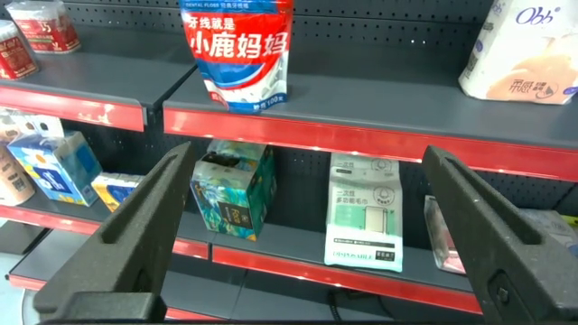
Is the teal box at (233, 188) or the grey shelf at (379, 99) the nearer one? The grey shelf.
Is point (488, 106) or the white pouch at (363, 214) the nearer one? Point (488, 106).
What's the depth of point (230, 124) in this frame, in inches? Approximately 18.1 inches.
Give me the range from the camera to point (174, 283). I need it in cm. Approximately 115.3 centimetres.
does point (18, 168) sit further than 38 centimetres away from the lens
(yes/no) Yes.
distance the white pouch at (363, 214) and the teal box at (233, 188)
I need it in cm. Approximately 31.7 centimetres.
